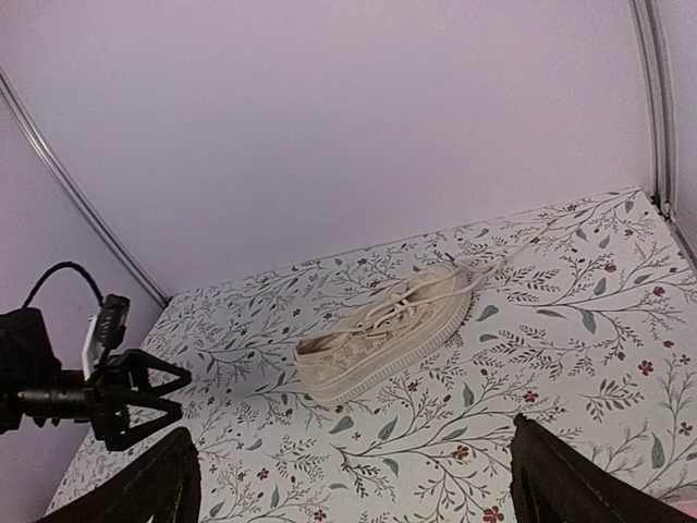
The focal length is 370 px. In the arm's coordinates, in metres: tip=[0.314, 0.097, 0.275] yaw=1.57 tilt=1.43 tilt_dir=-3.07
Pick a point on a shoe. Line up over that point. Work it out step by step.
Shoe: at (415, 315)
Spot straight below the gripper: below the image
Gap right in the image ≈ -0.021 m
Gap up in the image ≈ 0.272 m
Image right, in the arm's axes = (cos(yaw), sin(yaw)) = (cos(1.57), sin(1.57)) = (0.001, 1.000)
Image up, in the arm's axes = (-sin(yaw), cos(yaw)) = (-1.000, 0.001)
Move = gap right × image right + gap up × image up = -0.021 × (0.001, 1.000) + 0.272 × (-1.000, 0.001) = (-0.272, -0.021) m
New position = tip + move = (0.314, 0.097) + (-0.272, -0.021) = (0.042, 0.076) m
Distance to move = √((-0.272)² + (-0.021)²) = 0.273 m
Lined up already (within 0.02 m)? 0.273 ≥ 0.02, so no
